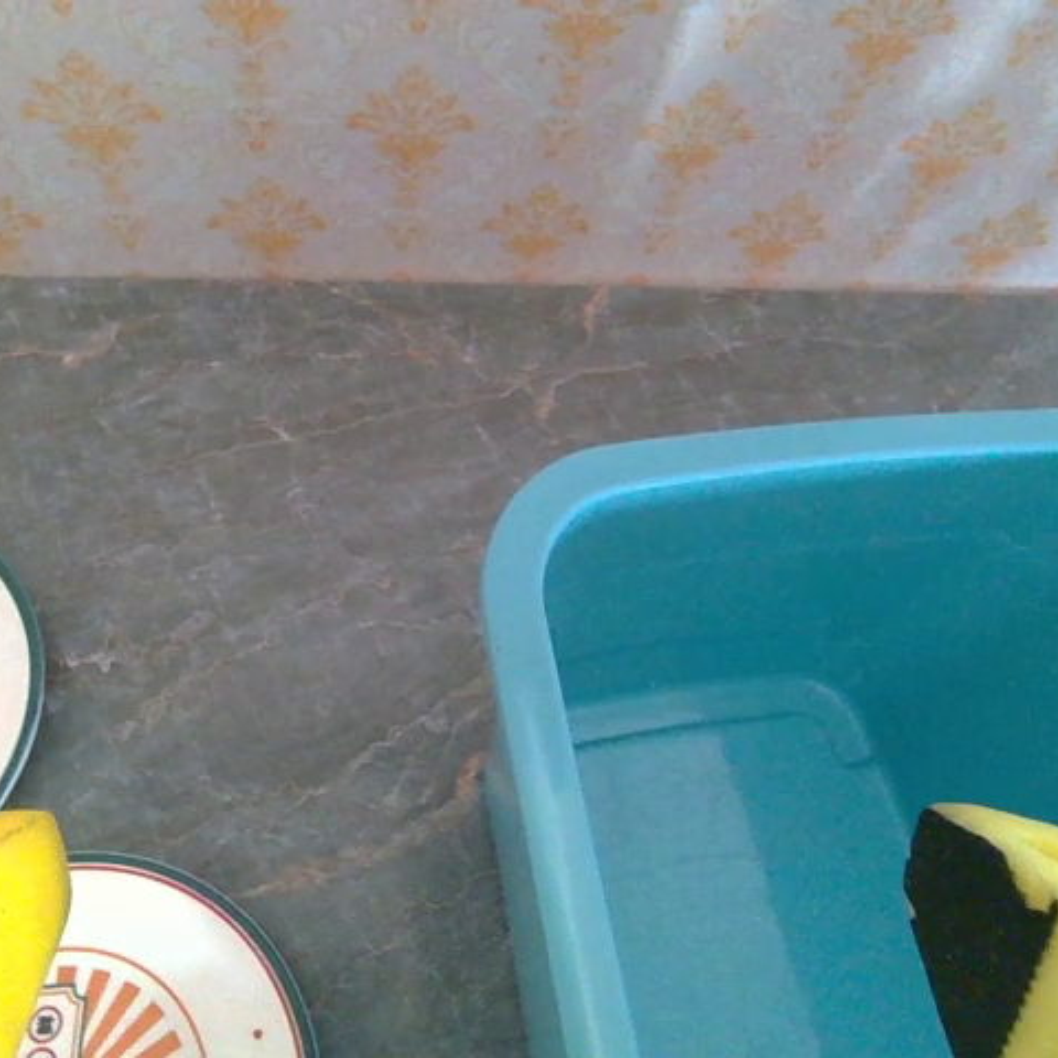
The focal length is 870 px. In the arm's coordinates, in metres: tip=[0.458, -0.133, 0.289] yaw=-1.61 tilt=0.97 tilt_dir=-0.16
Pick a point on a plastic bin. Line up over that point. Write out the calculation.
Plastic bin: at (774, 640)
Where the gripper would land: (365, 963)
Gap right in the picture ≈ 0.162 m
Gap up in the picture ≈ 0.120 m
Picture right, in the arm's axes = (cos(yaw), sin(yaw)) = (cos(-1.61), sin(-1.61)) = (-0.039, -0.999)
Picture up, in the arm's axes = (-sin(yaw), cos(yaw)) = (0.999, -0.039)
Move = gap right × picture right + gap up × picture up = 0.162 × (-0.039, -0.999) + 0.120 × (0.999, -0.039) = (0.114, -0.167) m
Target = tip + move = (0.458, -0.133) + (0.114, -0.167) = (0.572, -0.300) m
Distance to move = √(0.114² + (-0.167)²) = 0.202 m
Lined up already (within 0.02 m)? 0.202 ≥ 0.02, so no
